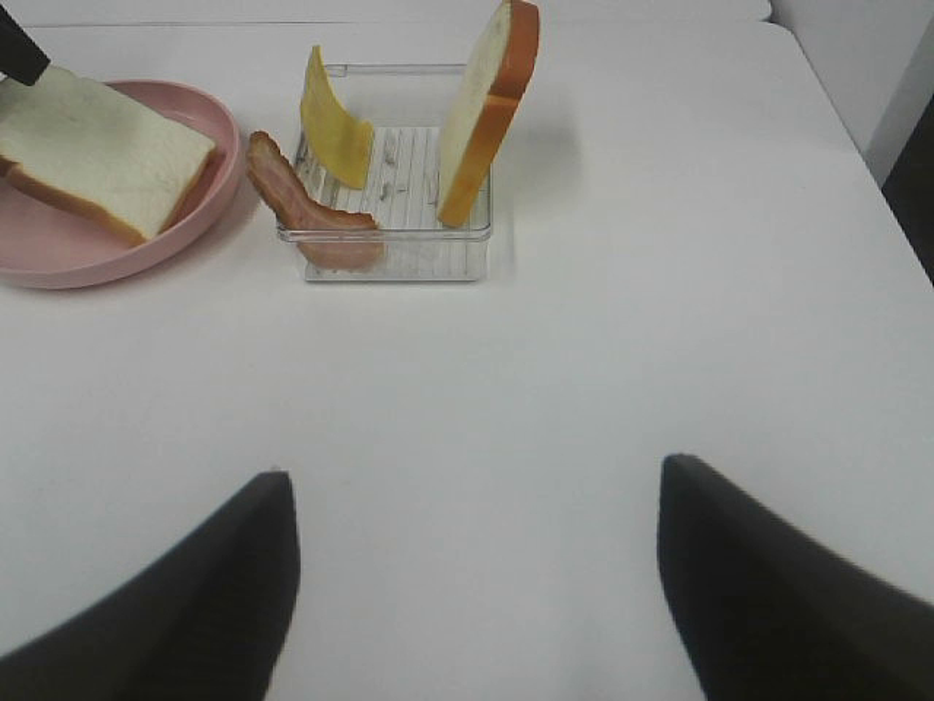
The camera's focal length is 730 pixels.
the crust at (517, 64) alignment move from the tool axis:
right by 3.3 cm, up by 6.2 cm
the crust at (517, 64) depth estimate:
39.7 cm
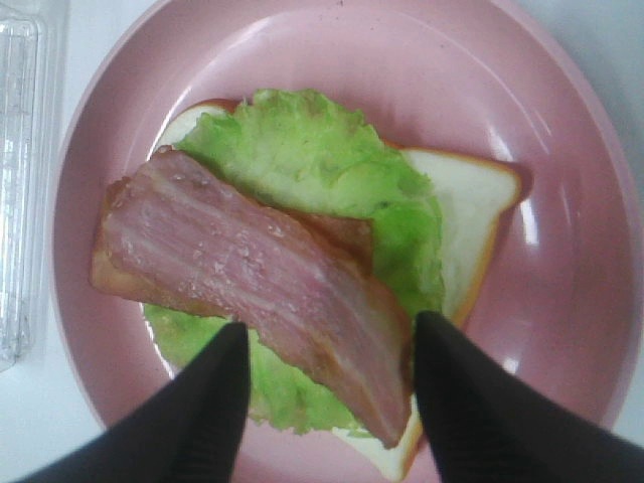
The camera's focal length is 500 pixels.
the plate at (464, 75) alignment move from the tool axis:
right by 4.7 cm, up by 5.9 cm
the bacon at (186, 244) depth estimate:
17.4 cm
